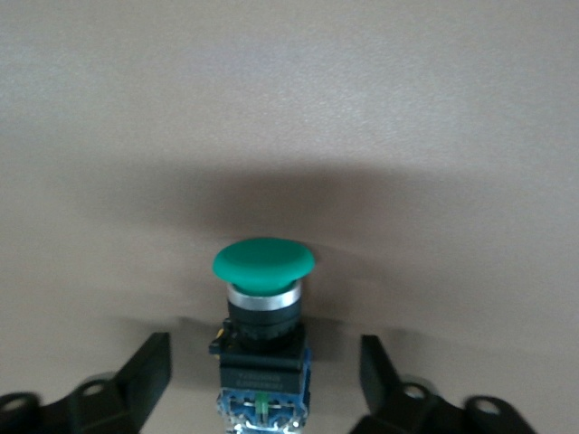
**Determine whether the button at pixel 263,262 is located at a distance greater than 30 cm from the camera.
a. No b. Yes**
a. No

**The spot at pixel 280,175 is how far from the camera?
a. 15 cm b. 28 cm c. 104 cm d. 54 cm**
a. 15 cm

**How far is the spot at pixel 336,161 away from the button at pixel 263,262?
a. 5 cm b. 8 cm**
a. 5 cm

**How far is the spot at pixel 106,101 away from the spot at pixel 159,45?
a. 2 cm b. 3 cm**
b. 3 cm

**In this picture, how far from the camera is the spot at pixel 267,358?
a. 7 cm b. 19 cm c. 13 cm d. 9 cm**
c. 13 cm

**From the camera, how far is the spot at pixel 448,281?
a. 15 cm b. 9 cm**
a. 15 cm

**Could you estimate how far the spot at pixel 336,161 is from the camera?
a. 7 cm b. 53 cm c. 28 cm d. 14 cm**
d. 14 cm

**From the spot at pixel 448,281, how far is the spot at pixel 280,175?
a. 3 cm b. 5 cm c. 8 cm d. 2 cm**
c. 8 cm

